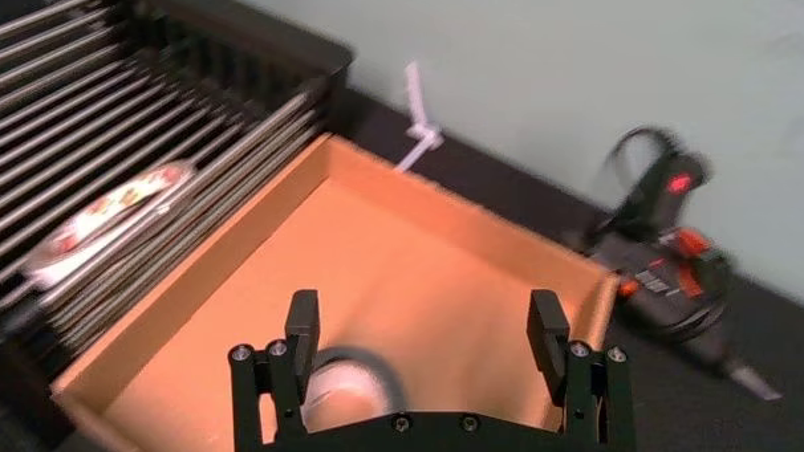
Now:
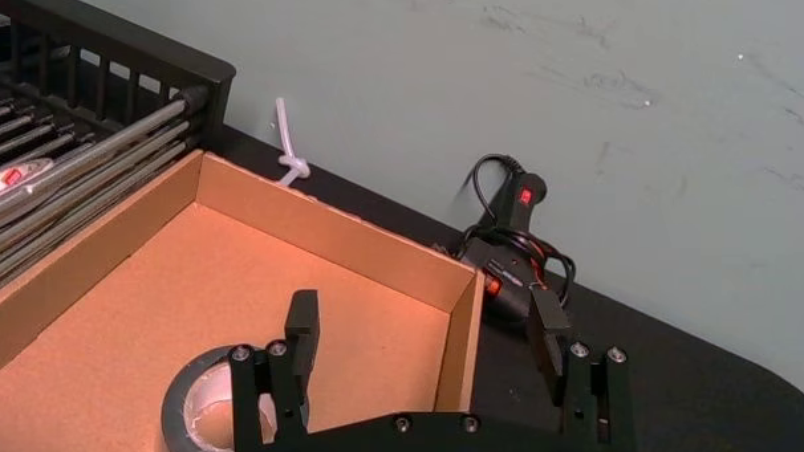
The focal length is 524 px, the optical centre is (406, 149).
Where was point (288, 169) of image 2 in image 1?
[416, 141]
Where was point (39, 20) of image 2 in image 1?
[185, 15]
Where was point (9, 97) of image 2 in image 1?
[176, 81]
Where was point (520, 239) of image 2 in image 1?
[665, 236]
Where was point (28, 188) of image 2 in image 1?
[163, 208]
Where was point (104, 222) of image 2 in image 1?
[237, 219]
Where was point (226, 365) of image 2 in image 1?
[336, 366]
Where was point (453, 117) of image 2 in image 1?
[595, 85]
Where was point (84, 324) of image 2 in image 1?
[228, 305]
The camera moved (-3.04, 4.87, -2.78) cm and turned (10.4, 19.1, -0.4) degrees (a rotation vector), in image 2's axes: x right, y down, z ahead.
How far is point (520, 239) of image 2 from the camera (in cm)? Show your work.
In image 1: (665, 236)
Lens distortion: small
Corrected for the turn = (665, 236) rotated by (-10.4, -19.1, 0.4) degrees = (478, 326)
Shift in y = 326 - 239 = 87 px
Pixels from centre = 326 - 149 = 177 px
Depth = (focal length · move down - pixels from centre · move ahead) / shift = (524 · 4.87 - 177 · (-2.78)) / 87 = (2551.88 - (-492.06)) / 87 = 3043.94 / 87 = 35.0 cm
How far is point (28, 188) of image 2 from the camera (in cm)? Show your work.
In image 1: (163, 208)
Lens distortion: small
Corrected for the turn = (163, 208) rotated by (-10.4, -19.1, 0.4) degrees = (-120, 335)
Shift in x = -120 - 28 = -148 px
Pixels from centre = -120 - 406 = -526 px
Depth = (focal length · move right - pixels from centre · move ahead) / shift = (524 · (-3.04) - (-526) · (-2.78)) / (-148) = (-1592.96 - 1462.28) / (-148) = -3055.24 / (-148) = 20.6 cm
